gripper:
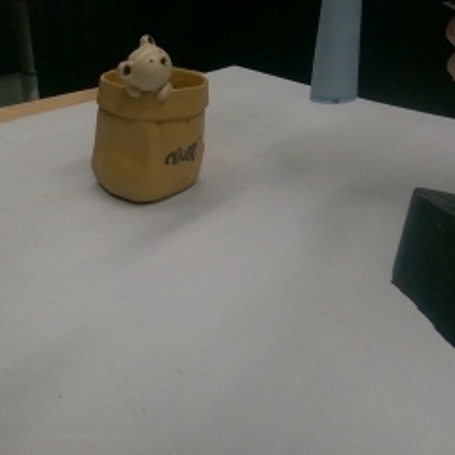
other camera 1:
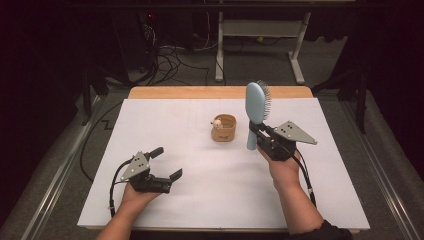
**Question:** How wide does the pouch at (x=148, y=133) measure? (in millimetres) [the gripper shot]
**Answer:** 72

